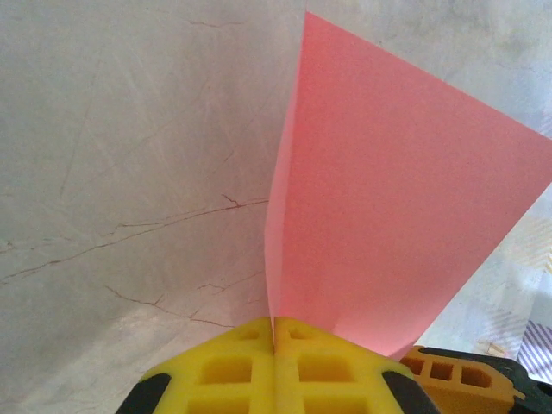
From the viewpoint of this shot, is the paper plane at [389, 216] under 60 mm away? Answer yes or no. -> no
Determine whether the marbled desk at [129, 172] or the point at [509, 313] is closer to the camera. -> marbled desk at [129, 172]
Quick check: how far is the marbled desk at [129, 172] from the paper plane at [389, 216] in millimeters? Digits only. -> 106
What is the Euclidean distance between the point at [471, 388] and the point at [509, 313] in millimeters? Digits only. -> 375
